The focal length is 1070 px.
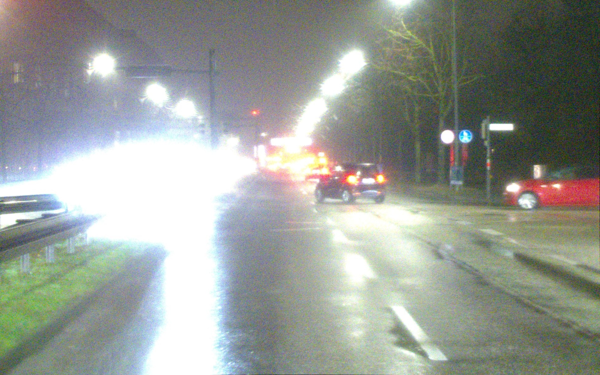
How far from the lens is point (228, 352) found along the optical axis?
8800 mm

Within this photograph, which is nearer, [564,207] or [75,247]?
[75,247]

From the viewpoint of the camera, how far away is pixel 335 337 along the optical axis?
9682 mm

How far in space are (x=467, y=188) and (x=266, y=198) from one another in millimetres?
14300

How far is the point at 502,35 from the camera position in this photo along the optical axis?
55.5m

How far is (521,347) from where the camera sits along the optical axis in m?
9.18

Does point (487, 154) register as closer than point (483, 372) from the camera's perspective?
No

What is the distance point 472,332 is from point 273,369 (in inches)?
102

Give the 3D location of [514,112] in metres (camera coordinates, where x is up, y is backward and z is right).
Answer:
(3.04, -45.88, 9.27)

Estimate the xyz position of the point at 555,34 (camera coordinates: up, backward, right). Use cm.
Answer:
(1068, -7727, 1857)

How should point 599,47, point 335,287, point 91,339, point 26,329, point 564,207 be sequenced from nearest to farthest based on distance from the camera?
1. point 26,329
2. point 91,339
3. point 335,287
4. point 564,207
5. point 599,47

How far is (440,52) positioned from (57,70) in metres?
22.0

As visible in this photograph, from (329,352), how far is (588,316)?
3.30 meters

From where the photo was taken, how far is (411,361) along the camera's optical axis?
8.58m

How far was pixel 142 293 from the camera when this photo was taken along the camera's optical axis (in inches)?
493

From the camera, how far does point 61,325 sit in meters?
9.45

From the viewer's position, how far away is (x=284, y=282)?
13959 millimetres

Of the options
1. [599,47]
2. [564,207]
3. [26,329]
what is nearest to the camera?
[26,329]

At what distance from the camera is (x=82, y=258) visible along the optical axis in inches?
564

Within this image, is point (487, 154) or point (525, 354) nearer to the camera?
point (525, 354)

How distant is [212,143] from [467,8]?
1994 centimetres

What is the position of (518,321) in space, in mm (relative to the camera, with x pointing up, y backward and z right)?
(-1379, -10831, 2230)

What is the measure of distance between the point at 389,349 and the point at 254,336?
1.38 metres
